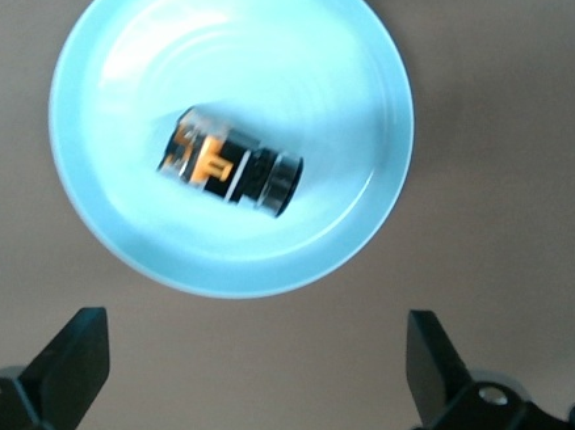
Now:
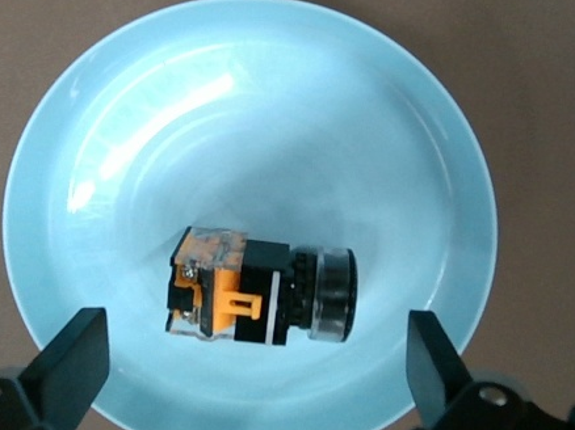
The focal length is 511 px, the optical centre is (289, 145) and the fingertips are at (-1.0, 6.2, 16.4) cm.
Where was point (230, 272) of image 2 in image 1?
[216, 141]
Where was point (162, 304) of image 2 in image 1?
[158, 153]
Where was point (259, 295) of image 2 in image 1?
[232, 162]
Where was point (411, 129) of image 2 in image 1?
[371, 88]
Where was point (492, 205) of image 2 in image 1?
[408, 158]
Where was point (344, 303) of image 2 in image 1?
[286, 191]
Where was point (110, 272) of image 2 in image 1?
[125, 122]
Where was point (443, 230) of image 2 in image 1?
[370, 166]
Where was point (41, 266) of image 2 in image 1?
[77, 104]
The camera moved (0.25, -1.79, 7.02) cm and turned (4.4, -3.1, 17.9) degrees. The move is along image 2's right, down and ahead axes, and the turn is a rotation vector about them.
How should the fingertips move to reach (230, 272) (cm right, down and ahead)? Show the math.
Match in image 1: (216, 141)
Lens distortion: small
Corrected for the turn = (216, 141) rotated by (-4.4, 3.1, -17.9) degrees = (252, 198)
Parallax in y = 198 − 272 = -74 px
Pixels from centre = 198 − 145 = 53 px
Depth = (focal length × move down − pixels from centre × move ahead) / parallax = (511 × (-1.79) − 53 × 7.02) / (-74) = (-914.69 − 372.06) / (-74) = -1286.75 / (-74) = 17.4 cm
Right of the camera = (x − centre x) × depth / focal length = (230 − 289) × 17.4 / 511 = -2.0 cm
Down from the camera = (y − centre y) × depth / focal length = (272 − 145) × 17.4 / 511 = 4.3 cm
From the fingertips = (right, down, depth) − fingertips = (-2.0, 4.3, 17.4) − (-1.0, 6.2, 16.4) = (-1.0, -1.9, 1.0) cm
Between the fingers? no
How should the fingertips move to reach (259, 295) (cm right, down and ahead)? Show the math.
Match in image 1: (232, 162)
Lens distortion: small
Corrected for the turn = (232, 162) rotated by (-4.4, 3.1, -17.9) degrees = (273, 213)
Parallax in y = 213 − 295 = -82 px
Pixels from centre = 213 − 145 = 68 px
Depth = (focal length × move down − pixels from centre × move ahead) / parallax = (511 × (-1.79) − 68 × 7.02) / (-82) = (-914.69 − 477.36) / (-82) = -1392.05 / (-82) = 17.0 cm
Right of the camera = (x − centre x) × depth / focal length = (259 − 289) × 17.0 / 511 = -1.0 cm
Down from the camera = (y − centre y) × depth / focal length = (295 − 145) × 17.0 / 511 = 5.0 cm
From the fingertips = (right, down, depth) − fingertips = (-1.0, 5.0, 17.0) − (-1.0, 6.2, 16.4) = (0.0, -1.2, 0.6) cm
Between the fingers? maybe
